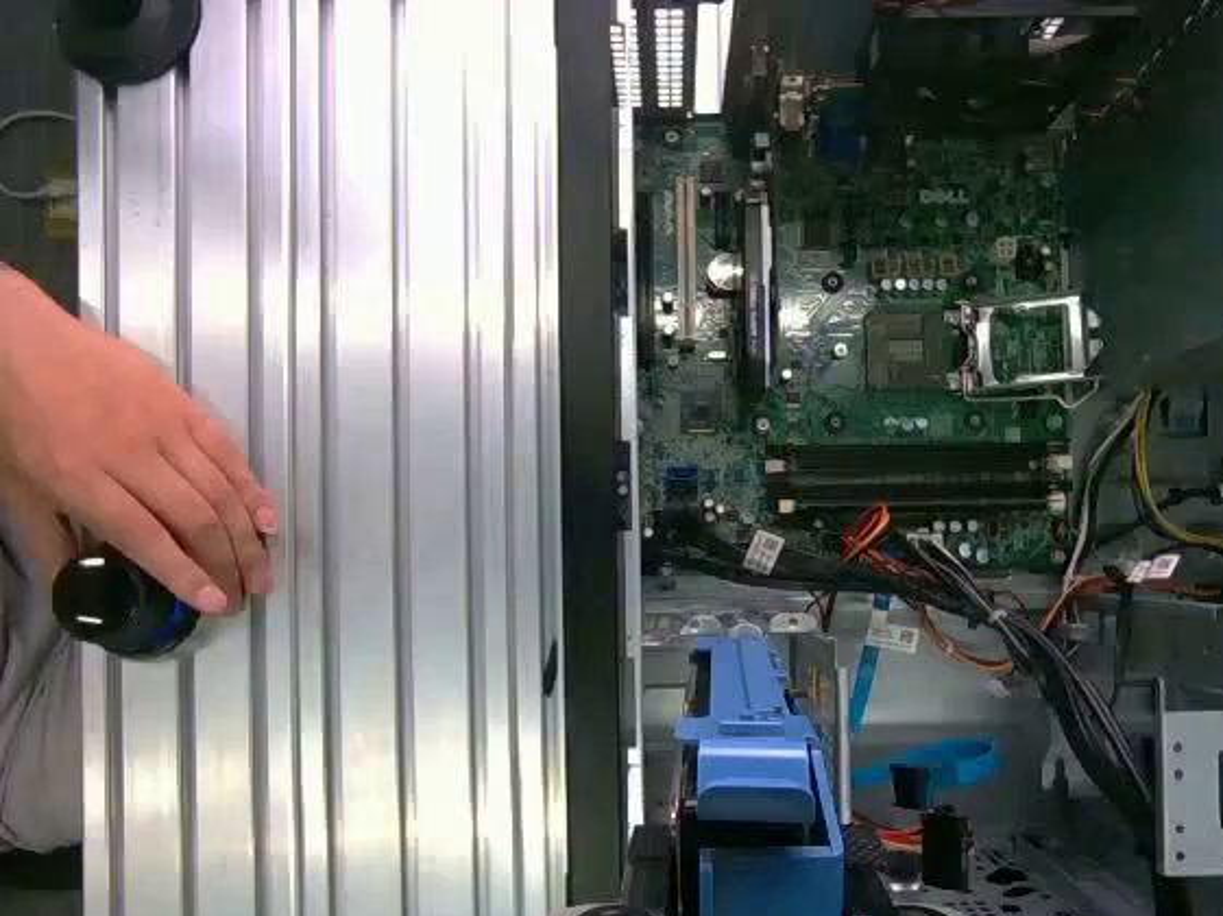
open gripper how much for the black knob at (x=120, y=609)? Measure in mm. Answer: Best guess: 41 mm.
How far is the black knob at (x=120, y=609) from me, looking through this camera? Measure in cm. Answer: It's about 41.4 cm away.
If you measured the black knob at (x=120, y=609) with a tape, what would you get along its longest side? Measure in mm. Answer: Maybe 64 mm.
